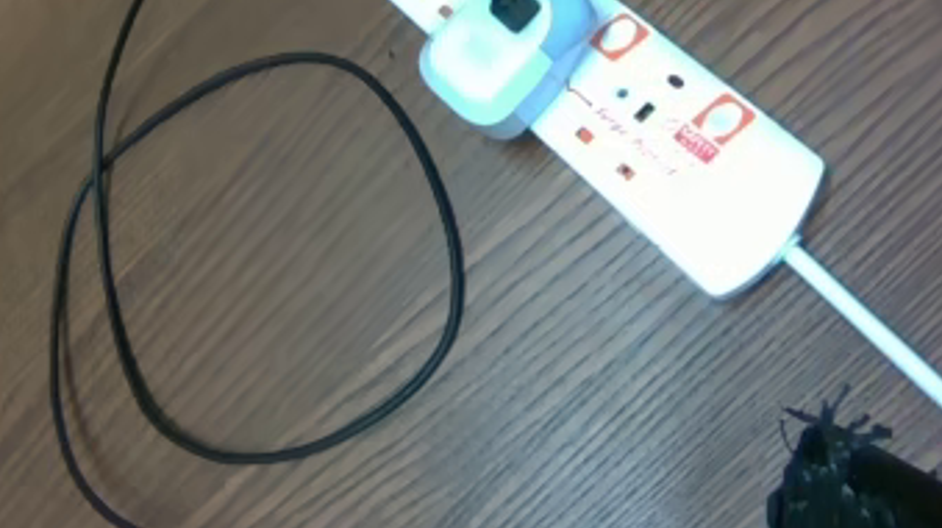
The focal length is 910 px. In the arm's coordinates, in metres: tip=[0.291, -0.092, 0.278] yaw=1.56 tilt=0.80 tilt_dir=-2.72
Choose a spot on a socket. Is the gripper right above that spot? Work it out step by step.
Socket: at (623, 115)
Going straight down, the gripper lands at: (647, 423)
Gap right in the image ≈ 0.003 m
Gap up in the image ≈ 0.118 m
Image right, in the arm's axes = (cos(yaw), sin(yaw)) = (cos(1.56), sin(1.56)) = (0.011, 1.000)
Image up, in the arm's axes = (-sin(yaw), cos(yaw)) = (-1.000, 0.011)
Move = gap right × image right + gap up × image up = 0.003 × (0.011, 1.000) + 0.118 × (-1.000, 0.011) = (-0.118, 0.004) m
Target = tip + move = (0.291, -0.092) + (-0.118, 0.004) = (0.173, -0.088) m
Length of the move = √((-0.118)² + 0.004²) = 0.118 m
Lined up (within 0.02 m)? 0.118 ≥ 0.02, so no
